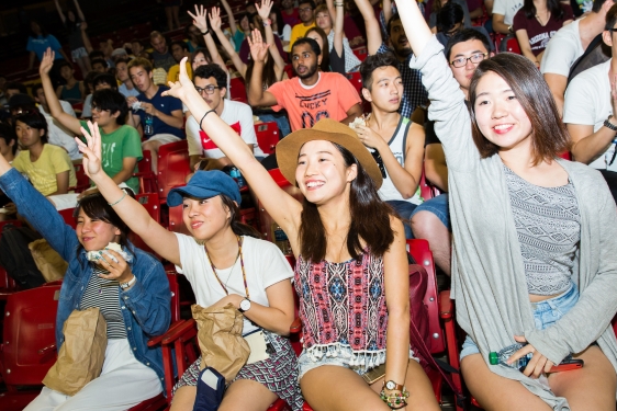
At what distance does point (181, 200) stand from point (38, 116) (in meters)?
2.91

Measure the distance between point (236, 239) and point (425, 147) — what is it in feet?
4.54

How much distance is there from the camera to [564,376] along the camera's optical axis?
5.94 ft

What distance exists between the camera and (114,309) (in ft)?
8.70

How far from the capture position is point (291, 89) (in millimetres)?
4617

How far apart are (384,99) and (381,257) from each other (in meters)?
1.32

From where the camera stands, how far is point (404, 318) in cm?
203

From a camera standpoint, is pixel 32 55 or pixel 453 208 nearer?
pixel 453 208

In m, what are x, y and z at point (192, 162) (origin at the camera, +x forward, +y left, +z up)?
(4.53, 0.87, 0.32)

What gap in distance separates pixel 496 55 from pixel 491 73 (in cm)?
8

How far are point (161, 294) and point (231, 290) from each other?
37 centimetres

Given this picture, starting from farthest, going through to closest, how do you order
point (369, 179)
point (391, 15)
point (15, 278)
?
point (391, 15) → point (15, 278) → point (369, 179)

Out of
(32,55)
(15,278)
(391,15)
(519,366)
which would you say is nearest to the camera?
(519,366)

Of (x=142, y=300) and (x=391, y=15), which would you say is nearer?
(x=142, y=300)

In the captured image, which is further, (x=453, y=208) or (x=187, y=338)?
(x=187, y=338)

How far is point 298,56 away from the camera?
4501mm

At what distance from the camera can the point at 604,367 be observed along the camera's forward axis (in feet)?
5.96

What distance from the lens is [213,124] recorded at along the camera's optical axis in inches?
86.6

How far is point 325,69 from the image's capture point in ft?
17.6

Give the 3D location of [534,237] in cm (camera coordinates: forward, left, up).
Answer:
(189, -72, -10)

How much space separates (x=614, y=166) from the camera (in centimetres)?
282

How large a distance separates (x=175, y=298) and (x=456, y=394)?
130cm

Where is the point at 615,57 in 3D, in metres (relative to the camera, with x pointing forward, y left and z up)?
(2.71, -1.41, 0.68)
